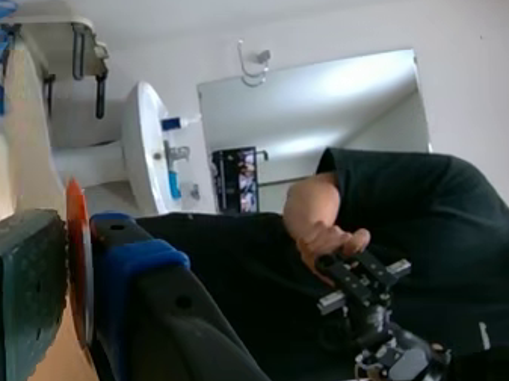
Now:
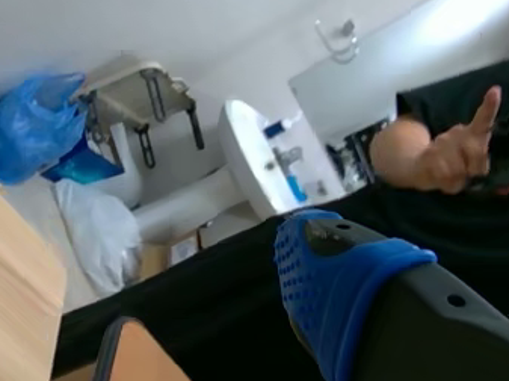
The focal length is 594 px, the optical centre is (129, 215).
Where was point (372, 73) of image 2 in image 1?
[267, 103]
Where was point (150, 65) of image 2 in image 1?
[82, 21]
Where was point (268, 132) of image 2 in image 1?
[164, 124]
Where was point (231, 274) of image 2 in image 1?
hidden
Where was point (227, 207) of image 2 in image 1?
[106, 181]
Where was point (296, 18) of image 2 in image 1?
[223, 30]
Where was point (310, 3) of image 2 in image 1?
[240, 21]
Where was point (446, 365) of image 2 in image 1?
on the gripper
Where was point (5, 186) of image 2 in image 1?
out of view
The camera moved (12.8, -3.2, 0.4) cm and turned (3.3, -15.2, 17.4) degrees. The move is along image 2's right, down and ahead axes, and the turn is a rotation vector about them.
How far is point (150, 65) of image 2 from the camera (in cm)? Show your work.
Match in image 1: (82, 21)
Lens distortion: small
Corrected for the turn = (82, 21) rotated by (-3.3, 15.2, -17.4) degrees = (187, 56)
Parallax in x = 187 - 150 = 37 px
Pixels from centre = 187 - 129 = 58 px
Depth = (focal length * move right - pixels from centre * move ahead) / parallax = (594 * 12.8 - 58 * 0.4) / 37 = (7603.2 - 23.2) / 37 = 7580 / 37 = 204.9 cm
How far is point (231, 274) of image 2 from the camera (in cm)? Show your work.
Match in image 1: hidden, so can't triangulate
Estimated depth: about 107.0 cm
